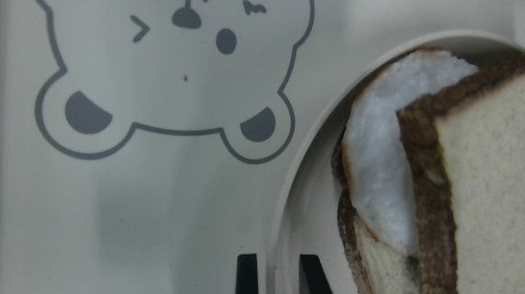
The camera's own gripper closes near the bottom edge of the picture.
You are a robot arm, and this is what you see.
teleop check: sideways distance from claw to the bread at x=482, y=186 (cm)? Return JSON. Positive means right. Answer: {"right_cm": 7.7}
